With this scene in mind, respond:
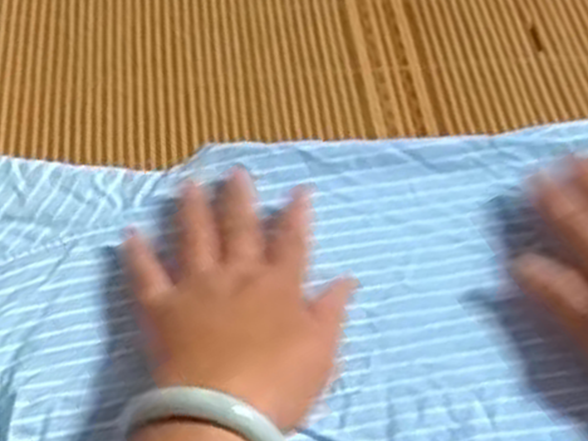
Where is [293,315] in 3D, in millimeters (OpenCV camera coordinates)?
(-3, 47, 494)

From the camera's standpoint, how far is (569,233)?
1.817ft

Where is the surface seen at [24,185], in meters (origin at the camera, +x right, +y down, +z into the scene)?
(-0.163, -0.021, 0.576)

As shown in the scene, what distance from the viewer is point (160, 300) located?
1.679 ft

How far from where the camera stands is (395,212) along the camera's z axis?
23.61 inches

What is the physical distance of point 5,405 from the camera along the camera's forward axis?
488 mm

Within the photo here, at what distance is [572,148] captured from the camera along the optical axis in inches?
24.72

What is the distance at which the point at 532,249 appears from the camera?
0.577m

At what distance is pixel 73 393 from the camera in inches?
19.50

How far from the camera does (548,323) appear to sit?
536mm

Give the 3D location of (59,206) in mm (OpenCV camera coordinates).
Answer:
(-140, -8, 569)

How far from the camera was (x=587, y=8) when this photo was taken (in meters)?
0.730
